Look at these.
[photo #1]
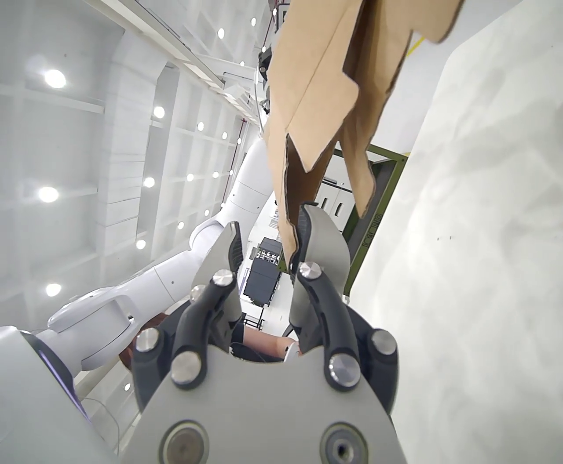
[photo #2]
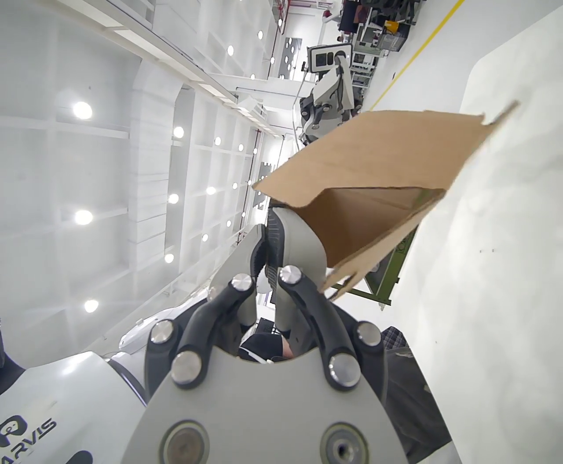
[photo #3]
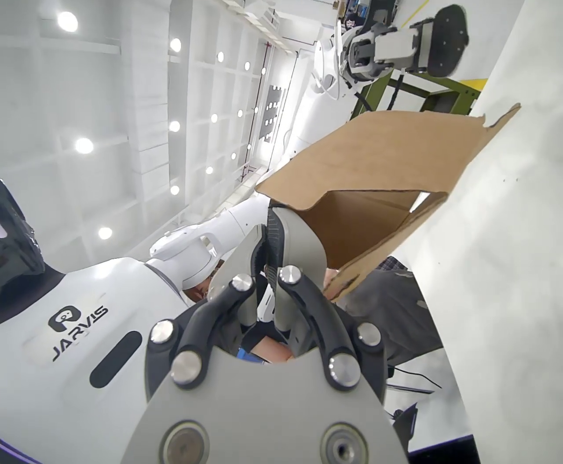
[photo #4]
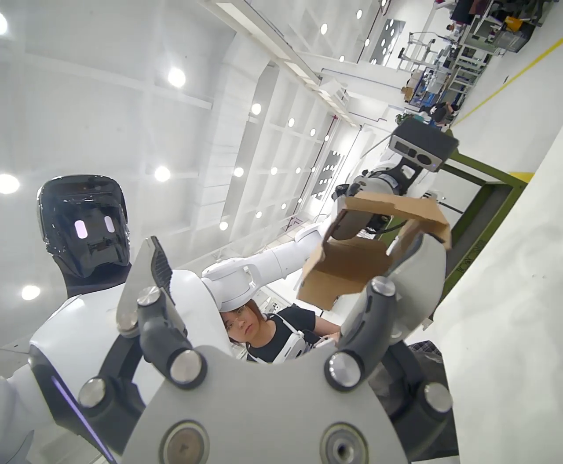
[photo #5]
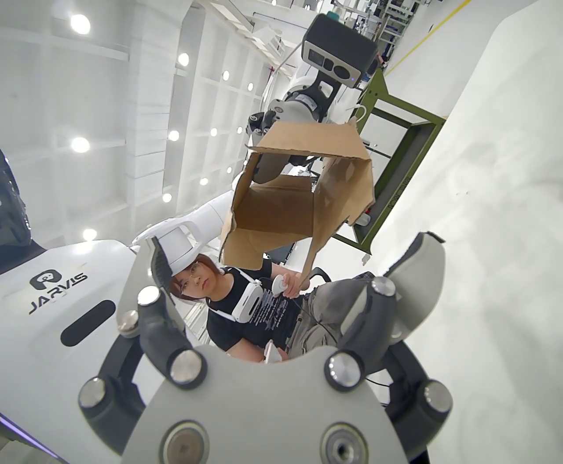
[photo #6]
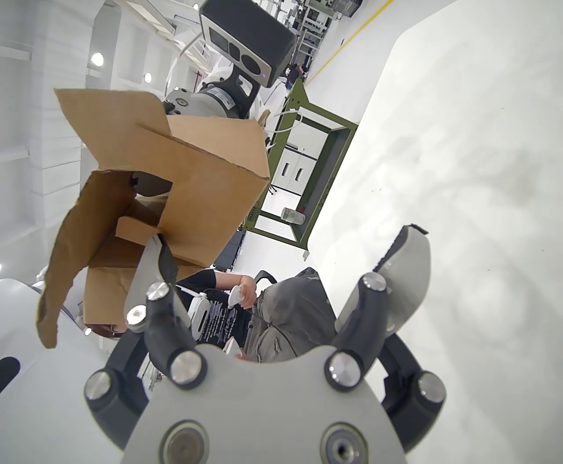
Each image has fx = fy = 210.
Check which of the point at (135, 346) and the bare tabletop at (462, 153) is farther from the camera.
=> The bare tabletop at (462, 153).
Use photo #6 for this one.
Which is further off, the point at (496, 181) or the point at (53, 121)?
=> The point at (53, 121).
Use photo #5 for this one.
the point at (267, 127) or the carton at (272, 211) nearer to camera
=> The carton at (272, 211).
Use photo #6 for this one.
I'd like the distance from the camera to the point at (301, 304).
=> 0.66 meters.
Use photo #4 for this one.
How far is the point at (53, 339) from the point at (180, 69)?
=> 4.21 meters.
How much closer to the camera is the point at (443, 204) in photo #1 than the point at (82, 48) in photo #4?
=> 2.06 meters.
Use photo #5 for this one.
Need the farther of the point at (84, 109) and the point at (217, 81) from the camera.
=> The point at (217, 81).
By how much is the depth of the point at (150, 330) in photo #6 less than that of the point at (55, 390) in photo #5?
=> 0.15 meters.
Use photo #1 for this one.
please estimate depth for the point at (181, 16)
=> 3.53 meters.
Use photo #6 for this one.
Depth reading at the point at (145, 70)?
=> 4.22 meters.
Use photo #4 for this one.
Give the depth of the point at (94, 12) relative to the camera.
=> 2.25 meters.
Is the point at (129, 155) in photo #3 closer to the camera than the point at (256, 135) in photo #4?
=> Yes.
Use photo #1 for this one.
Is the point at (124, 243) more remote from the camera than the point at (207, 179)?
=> No.
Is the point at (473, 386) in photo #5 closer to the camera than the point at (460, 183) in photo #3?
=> Yes.
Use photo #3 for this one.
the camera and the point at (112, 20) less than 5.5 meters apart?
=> Yes.
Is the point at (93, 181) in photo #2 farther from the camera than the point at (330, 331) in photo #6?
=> Yes.
